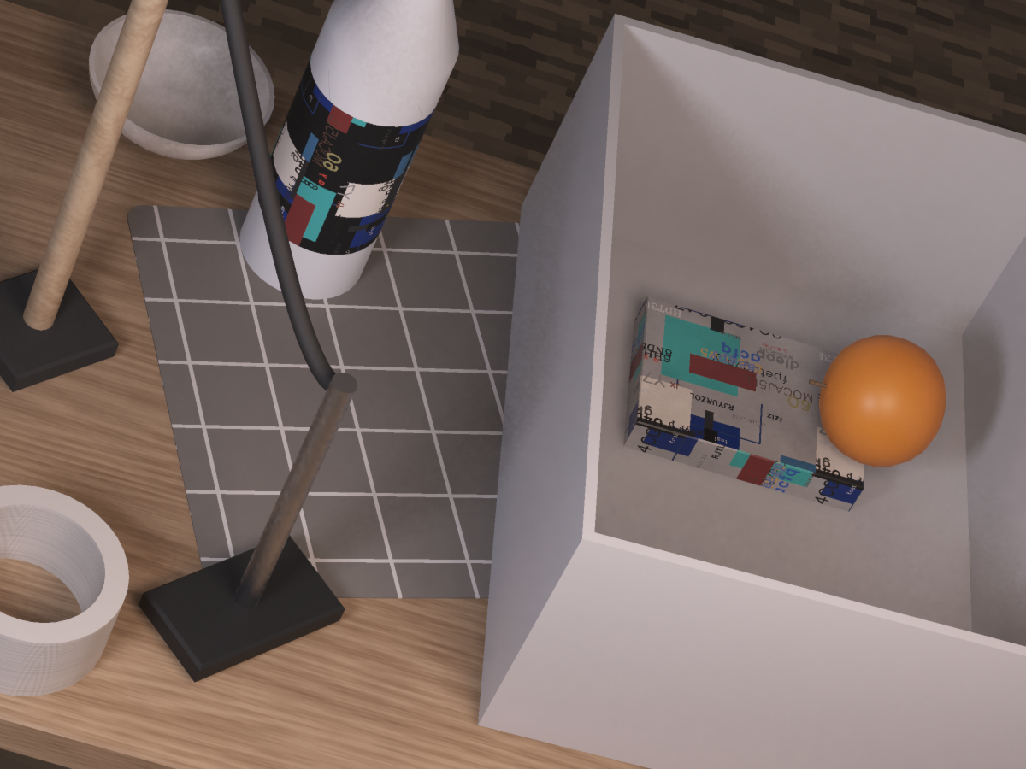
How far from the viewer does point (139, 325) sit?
2.044m

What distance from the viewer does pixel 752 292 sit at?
222.0 cm

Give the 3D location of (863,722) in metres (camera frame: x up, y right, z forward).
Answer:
(-0.181, 0.188, 1.915)

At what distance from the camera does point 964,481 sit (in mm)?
2175

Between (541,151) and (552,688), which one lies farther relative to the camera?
(541,151)

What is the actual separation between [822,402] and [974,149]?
0.601 ft

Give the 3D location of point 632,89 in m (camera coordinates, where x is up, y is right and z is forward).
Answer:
(0.175, 0.071, 2.121)

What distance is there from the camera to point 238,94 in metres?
1.776

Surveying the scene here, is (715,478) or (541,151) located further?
(541,151)

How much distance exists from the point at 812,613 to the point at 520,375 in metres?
0.298

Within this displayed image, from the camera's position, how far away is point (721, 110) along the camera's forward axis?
2129mm

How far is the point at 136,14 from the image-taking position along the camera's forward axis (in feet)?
5.966

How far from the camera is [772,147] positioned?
7.049ft

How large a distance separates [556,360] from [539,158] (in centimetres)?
146.1

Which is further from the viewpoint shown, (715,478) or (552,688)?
(715,478)

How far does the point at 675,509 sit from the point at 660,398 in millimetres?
68

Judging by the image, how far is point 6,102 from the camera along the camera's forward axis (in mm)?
2122

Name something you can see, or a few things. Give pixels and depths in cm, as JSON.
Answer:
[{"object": "bowl", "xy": [184, 89], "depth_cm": 217.2}]
